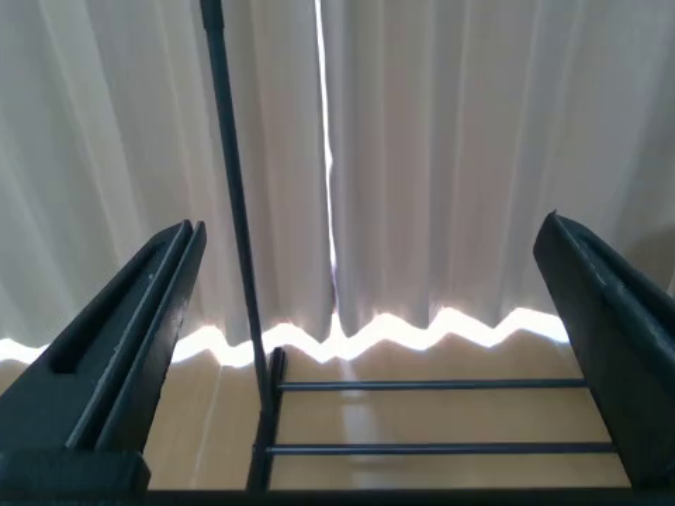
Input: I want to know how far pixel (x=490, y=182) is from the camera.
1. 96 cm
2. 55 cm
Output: 1
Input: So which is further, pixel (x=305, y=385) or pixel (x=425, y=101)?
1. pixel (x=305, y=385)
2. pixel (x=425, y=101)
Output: 1
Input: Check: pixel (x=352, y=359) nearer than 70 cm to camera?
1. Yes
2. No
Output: 2
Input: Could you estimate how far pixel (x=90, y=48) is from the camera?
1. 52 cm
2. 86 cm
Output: 2
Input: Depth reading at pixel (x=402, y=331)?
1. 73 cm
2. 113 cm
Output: 2
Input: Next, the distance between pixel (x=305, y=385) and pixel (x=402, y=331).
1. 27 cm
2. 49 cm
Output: 1
